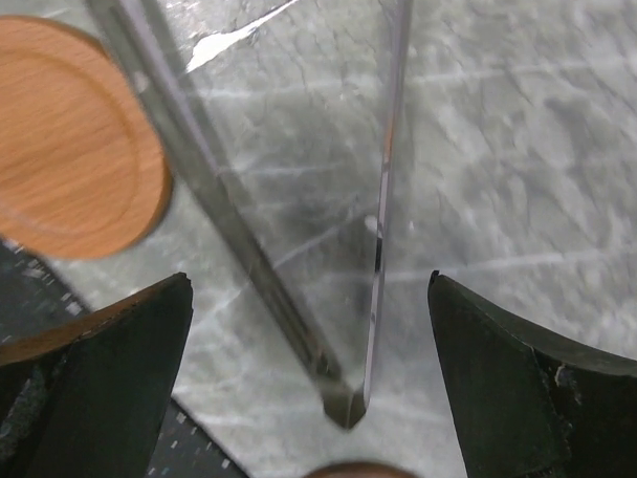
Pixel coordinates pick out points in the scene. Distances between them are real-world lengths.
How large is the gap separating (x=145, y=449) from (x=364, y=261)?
10.3 cm

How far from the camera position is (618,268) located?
17.1 centimetres

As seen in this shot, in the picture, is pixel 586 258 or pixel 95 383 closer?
pixel 95 383

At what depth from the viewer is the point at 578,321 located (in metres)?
0.183

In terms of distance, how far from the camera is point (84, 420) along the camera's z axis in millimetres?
86

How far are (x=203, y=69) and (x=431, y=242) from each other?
109mm

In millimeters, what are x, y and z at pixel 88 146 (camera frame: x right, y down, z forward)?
(-85, -34, 152)

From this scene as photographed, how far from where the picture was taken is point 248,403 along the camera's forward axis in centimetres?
21.4

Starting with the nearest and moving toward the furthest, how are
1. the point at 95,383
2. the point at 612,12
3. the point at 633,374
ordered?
1. the point at 633,374
2. the point at 95,383
3. the point at 612,12

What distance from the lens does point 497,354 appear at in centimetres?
9.0

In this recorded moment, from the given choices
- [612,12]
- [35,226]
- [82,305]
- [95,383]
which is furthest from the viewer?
[82,305]

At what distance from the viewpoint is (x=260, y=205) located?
0.166m

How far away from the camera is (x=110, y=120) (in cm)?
14.7

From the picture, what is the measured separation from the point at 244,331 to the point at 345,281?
54mm

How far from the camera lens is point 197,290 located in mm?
185

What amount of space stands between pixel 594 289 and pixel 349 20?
150 millimetres

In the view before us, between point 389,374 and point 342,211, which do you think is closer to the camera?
point 342,211

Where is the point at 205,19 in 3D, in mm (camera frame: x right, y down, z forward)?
(-38, -74, 137)

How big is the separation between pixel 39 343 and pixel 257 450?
0.174m

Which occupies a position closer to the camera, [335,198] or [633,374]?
[633,374]

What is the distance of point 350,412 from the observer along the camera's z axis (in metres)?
0.214

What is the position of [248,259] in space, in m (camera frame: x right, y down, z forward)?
(-0.030, 0.009, 0.177)

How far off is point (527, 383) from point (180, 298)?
107mm
